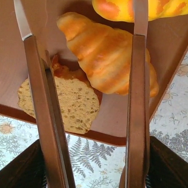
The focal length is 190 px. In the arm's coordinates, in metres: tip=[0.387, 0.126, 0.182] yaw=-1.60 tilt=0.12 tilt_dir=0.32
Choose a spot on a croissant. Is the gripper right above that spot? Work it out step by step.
Croissant: pixel (105, 57)
Going straight down, the gripper lands at: (99, 73)
Error right in the image ~ 0.007 m
Error up in the image ~ 0.018 m
Image right, in the arm's axes = (cos(yaw), sin(yaw)) = (cos(-1.60), sin(-1.60)) = (-0.029, -1.000)
Image up, in the arm's axes = (-sin(yaw), cos(yaw)) = (1.000, -0.029)
Move = error right * image right + error up * image up = 0.007 * (-0.029, -1.000) + 0.018 * (1.000, -0.029) = (0.018, -0.008) m
Target = tip + move = (0.387, 0.126) + (0.018, -0.008) = (0.405, 0.118) m
Distance to move = sqrt(0.018**2 + (-0.008)**2) = 0.01970 m
Lined up (within 0.02 m)? 0.01970 < 0.02, so yes
